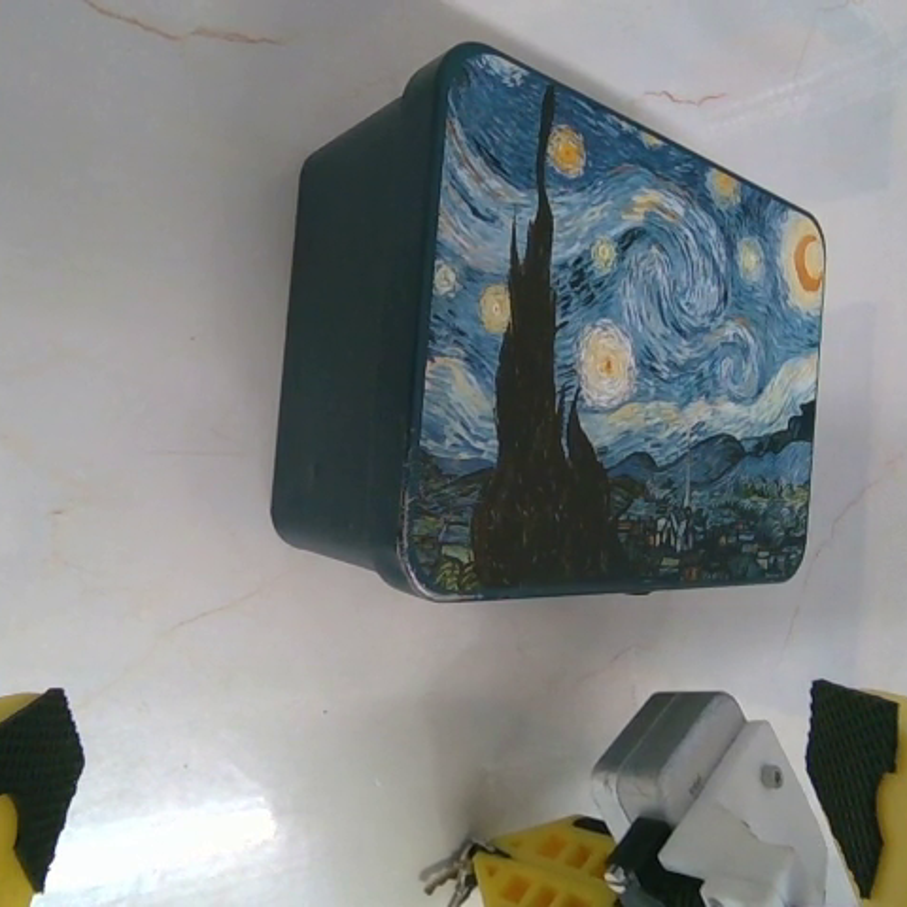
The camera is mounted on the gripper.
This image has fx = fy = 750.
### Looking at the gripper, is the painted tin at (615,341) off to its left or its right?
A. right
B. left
A.

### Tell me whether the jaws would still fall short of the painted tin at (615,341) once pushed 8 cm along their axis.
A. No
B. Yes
B.

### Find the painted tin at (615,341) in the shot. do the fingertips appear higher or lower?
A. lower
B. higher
A.

